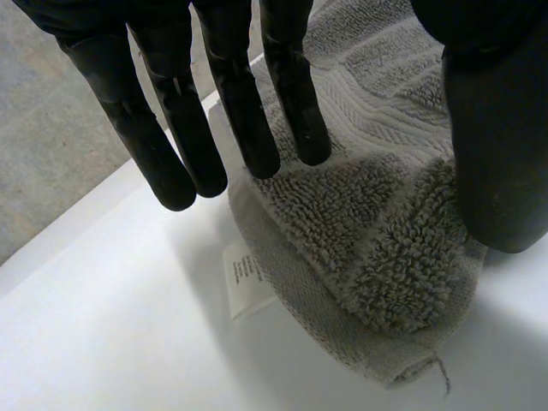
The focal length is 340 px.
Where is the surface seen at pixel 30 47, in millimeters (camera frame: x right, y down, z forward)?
(-293, -193, 399)

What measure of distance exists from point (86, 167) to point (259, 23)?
0.33 m

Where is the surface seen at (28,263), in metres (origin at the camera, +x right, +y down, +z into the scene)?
(-0.285, 0.064, 0.385)

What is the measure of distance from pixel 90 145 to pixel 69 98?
63mm

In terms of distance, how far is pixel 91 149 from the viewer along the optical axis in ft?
1.51

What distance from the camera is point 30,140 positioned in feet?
1.40

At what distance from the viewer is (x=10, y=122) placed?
0.41 meters

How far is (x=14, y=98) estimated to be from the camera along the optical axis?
16.03 inches

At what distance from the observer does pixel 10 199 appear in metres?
0.44

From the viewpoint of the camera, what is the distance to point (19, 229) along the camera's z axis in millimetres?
450

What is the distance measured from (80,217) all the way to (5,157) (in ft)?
0.41

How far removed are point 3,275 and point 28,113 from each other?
0.20 m

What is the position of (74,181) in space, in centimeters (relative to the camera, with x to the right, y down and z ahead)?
(-27.8, -3.7, 46.4)

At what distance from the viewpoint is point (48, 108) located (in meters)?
0.42

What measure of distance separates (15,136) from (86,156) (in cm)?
8.0

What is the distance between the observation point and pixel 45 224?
0.46 meters

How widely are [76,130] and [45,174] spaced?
0.235 ft

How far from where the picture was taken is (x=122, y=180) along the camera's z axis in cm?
43.5
